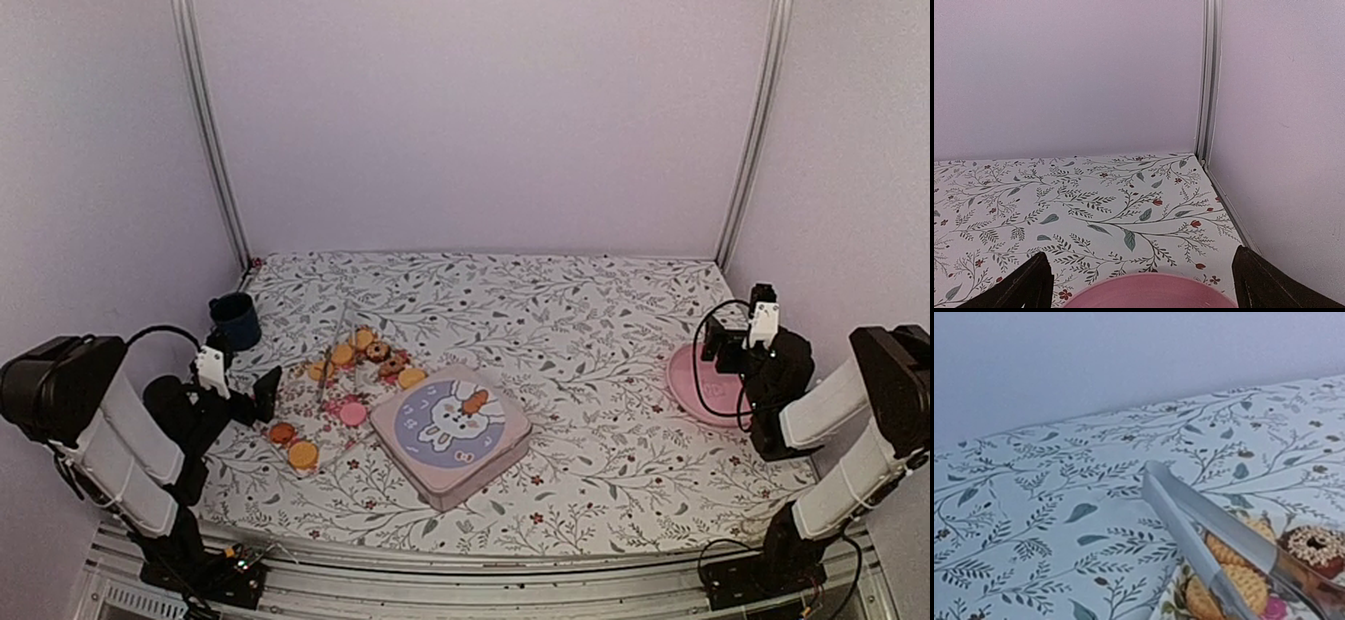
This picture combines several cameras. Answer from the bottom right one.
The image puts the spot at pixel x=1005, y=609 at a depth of 27.2 centimeters.
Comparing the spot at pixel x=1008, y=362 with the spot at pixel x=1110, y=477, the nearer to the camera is the spot at pixel x=1110, y=477.
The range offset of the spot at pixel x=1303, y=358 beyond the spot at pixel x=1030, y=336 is 13.7 centimeters.
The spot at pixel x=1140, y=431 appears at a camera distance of 50.2 centimeters.
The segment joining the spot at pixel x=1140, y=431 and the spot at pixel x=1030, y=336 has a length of 16.6 centimeters.
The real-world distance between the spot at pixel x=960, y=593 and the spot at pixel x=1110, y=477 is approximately 17.8 centimeters.
